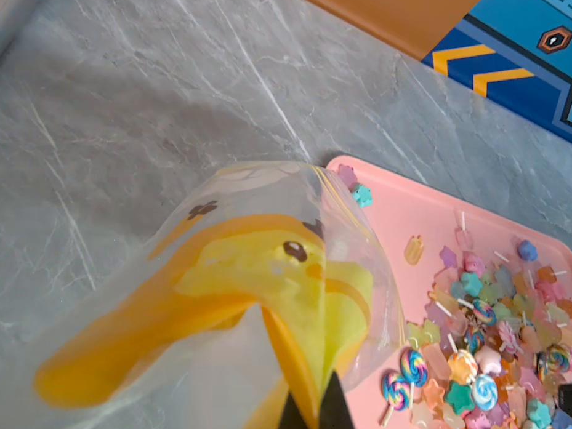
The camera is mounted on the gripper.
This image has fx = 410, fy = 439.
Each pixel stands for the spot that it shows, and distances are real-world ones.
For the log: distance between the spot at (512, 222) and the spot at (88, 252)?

Roughly 0.453 m.

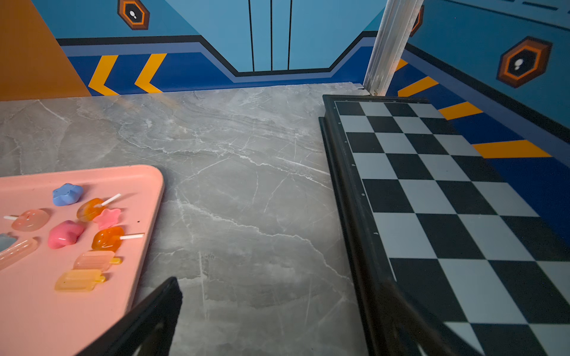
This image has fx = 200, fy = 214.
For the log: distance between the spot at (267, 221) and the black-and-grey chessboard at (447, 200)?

Roughly 0.164 m.

